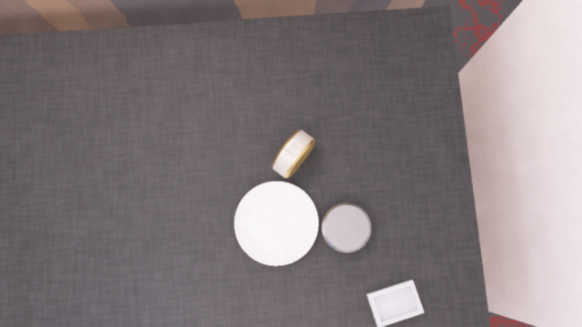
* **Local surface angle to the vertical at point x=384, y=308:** 90°
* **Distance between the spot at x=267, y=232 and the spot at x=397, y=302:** 26 cm
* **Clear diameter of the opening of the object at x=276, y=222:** 15 cm
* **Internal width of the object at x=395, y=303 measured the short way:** 4 cm
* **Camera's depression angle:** 80°
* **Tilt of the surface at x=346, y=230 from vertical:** 90°
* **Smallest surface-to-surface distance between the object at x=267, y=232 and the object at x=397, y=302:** 13 cm
